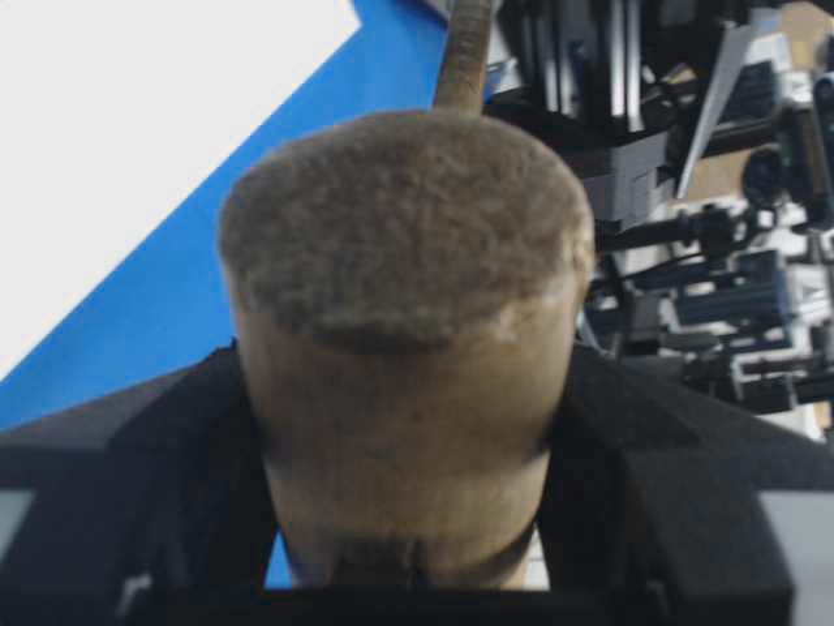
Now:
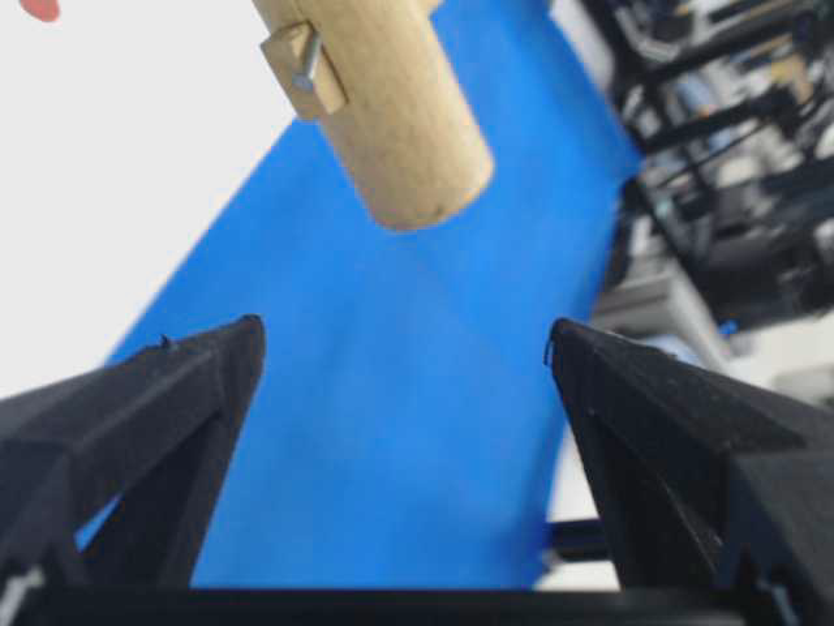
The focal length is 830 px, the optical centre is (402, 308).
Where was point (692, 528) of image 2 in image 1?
on the gripper
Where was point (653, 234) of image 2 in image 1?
hidden
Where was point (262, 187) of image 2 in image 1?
[128, 292]
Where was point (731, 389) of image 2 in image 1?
on the gripper
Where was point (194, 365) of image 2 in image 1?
on the gripper
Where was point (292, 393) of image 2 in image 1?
hidden
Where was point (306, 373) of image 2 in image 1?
hidden
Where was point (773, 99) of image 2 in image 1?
[705, 224]
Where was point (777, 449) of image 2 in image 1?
on the gripper
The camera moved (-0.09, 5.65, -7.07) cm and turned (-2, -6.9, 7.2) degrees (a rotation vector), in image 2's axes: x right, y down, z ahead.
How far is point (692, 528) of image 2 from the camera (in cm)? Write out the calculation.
Same point in image 1: it moves with the camera, so can't triangulate
Depth by eye ~ 12.7 cm
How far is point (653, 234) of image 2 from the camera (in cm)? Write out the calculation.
Same point in image 1: hidden, so can't triangulate
Depth by eye ~ 84.6 cm
